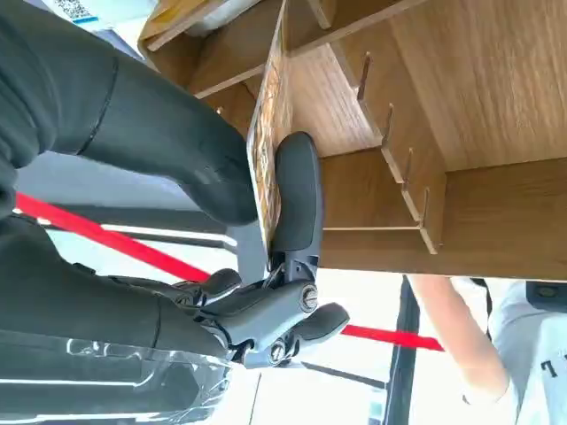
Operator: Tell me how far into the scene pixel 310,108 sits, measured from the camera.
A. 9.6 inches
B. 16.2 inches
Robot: A. 9.6 inches
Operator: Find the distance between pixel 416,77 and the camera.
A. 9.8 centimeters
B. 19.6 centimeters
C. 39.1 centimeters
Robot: B. 19.6 centimeters
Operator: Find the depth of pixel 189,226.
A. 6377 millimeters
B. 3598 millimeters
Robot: B. 3598 millimeters
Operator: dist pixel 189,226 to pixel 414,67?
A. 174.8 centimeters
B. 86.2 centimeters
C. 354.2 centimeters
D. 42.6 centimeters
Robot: C. 354.2 centimeters
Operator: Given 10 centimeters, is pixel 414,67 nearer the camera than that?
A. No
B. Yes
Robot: A. No
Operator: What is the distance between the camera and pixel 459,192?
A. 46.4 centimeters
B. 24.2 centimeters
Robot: B. 24.2 centimeters
